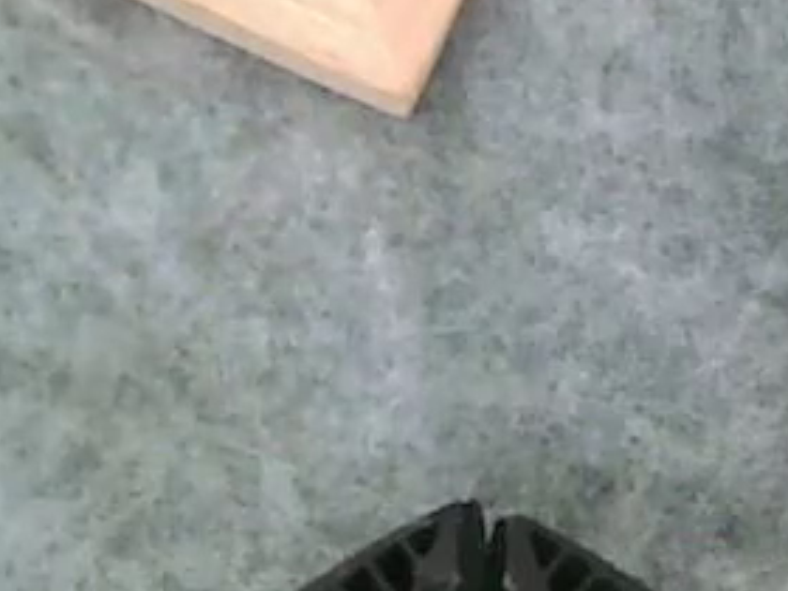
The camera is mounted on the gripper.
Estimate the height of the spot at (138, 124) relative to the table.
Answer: 0 millimetres
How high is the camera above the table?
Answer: 133 millimetres
